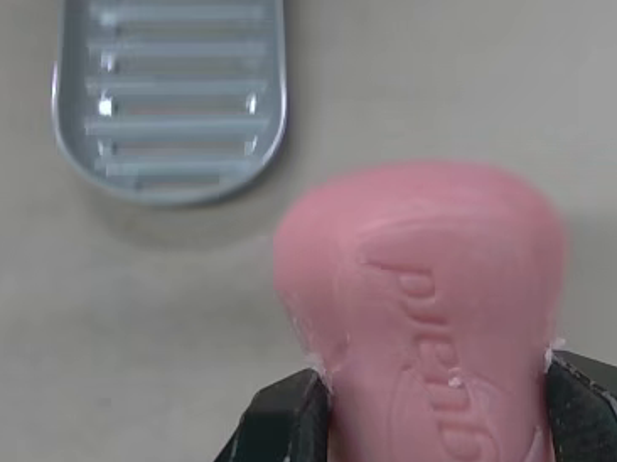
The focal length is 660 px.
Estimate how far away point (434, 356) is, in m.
0.089
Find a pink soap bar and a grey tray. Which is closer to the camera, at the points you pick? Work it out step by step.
Pink soap bar: at (420, 270), depth ≈ 8.7 cm
Grey tray: at (169, 98), depth ≈ 16.7 cm
Comparison: 8.7 < 16.7
Closer: pink soap bar
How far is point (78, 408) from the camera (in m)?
0.144
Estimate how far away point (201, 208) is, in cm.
16.1
